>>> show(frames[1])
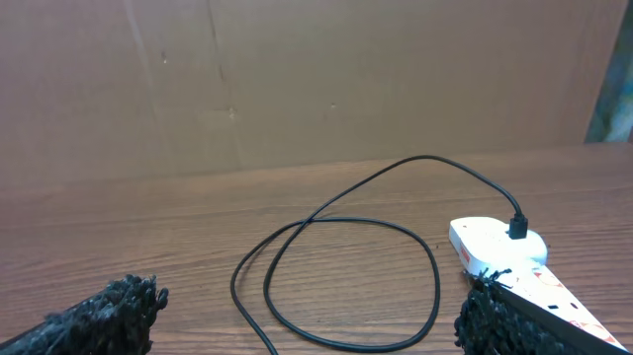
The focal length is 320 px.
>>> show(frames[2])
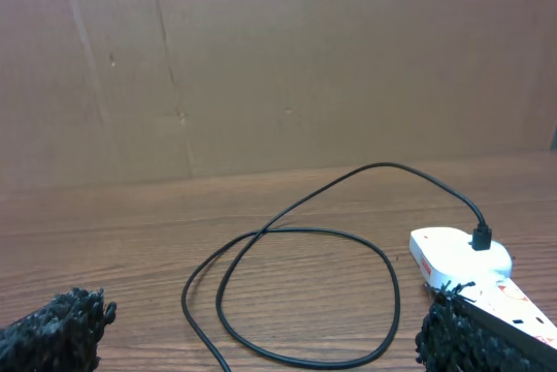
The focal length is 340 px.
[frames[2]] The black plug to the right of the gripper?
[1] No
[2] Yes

[2]

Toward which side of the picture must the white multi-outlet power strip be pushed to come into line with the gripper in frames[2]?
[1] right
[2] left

[2]

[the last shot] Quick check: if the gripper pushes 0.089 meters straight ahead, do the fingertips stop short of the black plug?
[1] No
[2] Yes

[2]

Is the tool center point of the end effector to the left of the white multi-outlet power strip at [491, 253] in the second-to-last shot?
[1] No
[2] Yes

[2]

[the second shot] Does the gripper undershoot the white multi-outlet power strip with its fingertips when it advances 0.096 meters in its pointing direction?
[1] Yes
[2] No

[1]

